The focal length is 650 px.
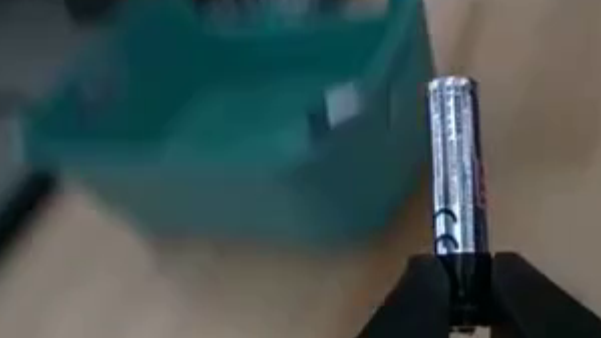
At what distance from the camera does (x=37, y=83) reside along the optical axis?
2775mm

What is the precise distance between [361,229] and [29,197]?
0.838ft

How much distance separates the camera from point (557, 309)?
7.9 centimetres

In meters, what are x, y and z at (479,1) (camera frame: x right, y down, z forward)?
(0.116, -0.108, 0.407)

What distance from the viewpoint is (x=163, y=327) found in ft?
1.083

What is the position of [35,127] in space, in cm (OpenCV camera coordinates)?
(-13.6, -2.2, 35.8)

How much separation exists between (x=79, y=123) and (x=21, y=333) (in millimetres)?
119

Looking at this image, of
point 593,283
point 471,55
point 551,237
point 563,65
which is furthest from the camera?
point 471,55

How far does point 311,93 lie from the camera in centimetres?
40.4

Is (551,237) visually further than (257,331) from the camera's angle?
No

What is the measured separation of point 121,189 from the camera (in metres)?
0.317

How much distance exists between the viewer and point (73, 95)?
0.381 metres

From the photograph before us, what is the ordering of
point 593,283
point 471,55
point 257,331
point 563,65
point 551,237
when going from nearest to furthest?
point 593,283 → point 551,237 → point 257,331 → point 563,65 → point 471,55

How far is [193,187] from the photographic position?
0.285 m

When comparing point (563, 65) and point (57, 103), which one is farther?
point (57, 103)

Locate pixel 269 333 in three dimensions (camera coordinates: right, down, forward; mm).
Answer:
(-13, 75, 298)

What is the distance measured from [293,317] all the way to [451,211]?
205 millimetres

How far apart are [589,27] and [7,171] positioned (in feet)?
7.570

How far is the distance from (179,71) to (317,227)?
0.596 ft

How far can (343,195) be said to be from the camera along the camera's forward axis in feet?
0.884

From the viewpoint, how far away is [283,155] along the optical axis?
248 mm

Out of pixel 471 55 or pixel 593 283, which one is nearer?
pixel 593 283

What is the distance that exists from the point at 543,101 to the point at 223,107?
8.15 inches
